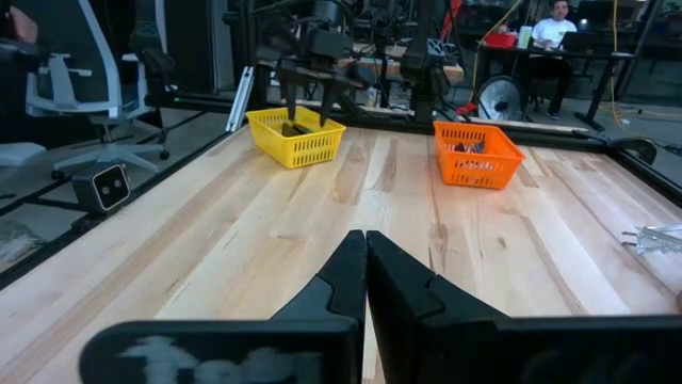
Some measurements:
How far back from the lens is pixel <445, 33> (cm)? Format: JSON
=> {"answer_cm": 67.7}
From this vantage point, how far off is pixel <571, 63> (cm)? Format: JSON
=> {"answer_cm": 349.7}
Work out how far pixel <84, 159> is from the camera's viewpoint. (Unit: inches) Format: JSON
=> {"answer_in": 95.2}
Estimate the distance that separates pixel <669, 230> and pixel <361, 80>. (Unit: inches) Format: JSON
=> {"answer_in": 16.8}
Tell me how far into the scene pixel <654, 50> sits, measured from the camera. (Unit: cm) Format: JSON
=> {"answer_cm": 325.8}
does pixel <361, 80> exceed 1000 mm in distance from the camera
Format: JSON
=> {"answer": false}
